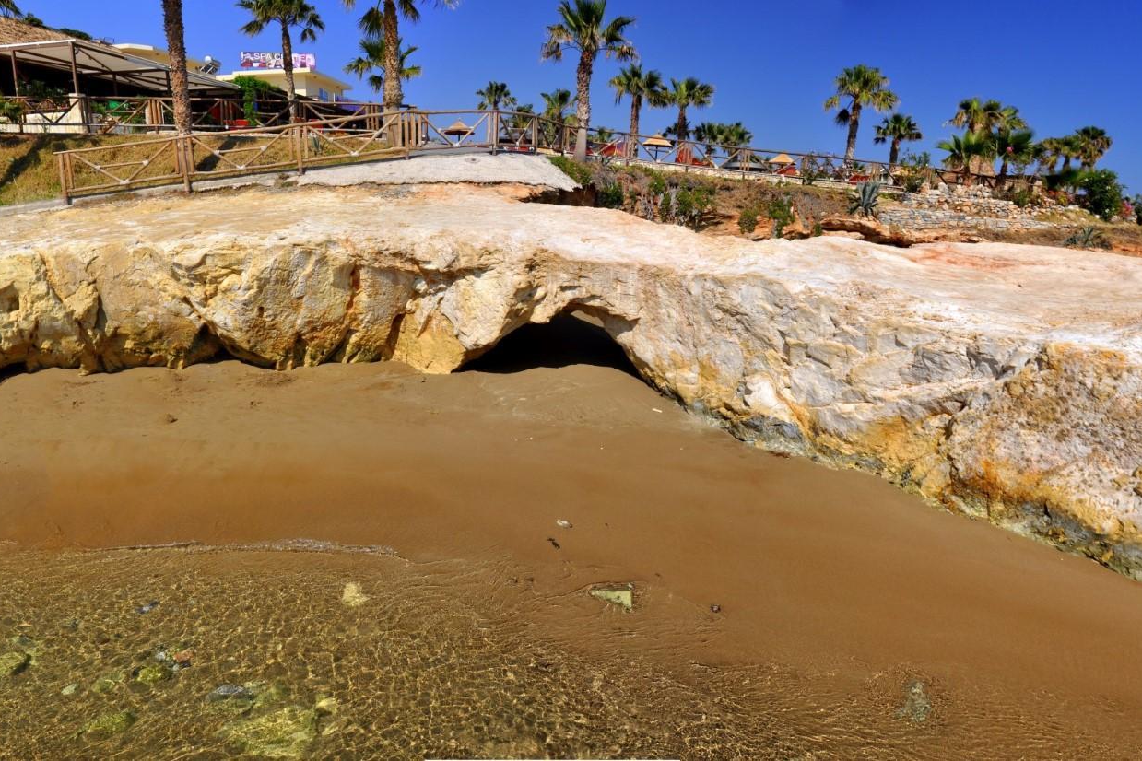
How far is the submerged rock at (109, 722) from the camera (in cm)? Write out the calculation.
Edges: (80, 734), (137, 716)
Physical size ~ 34.4 cm
Size in the image = sqrt((137 - 80)**2 + (734 - 716)**2) = 60 px
Focal length ~ 700 px
Distance from the camera = focal length * physical size / size in the image = 700 * 34.4 / 60 = 401.3 cm
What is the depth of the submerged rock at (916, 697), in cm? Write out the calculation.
Edges: (914, 678), (914, 722)
Physical size ~ 26.2 cm
Size in the image = 722 - 678 = 44 px
Distance from the camera = focal length * physical size / size in the image = 700 * 26.2 / 44 = 416.8 cm
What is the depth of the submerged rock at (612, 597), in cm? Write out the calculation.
Edges: (588, 593), (635, 593)
Physical size ~ 34.4 cm
Size in the image = 635 - 588 = 47 px
Distance from the camera = focal length * physical size / size in the image = 700 * 34.4 / 47 = 512.3 cm
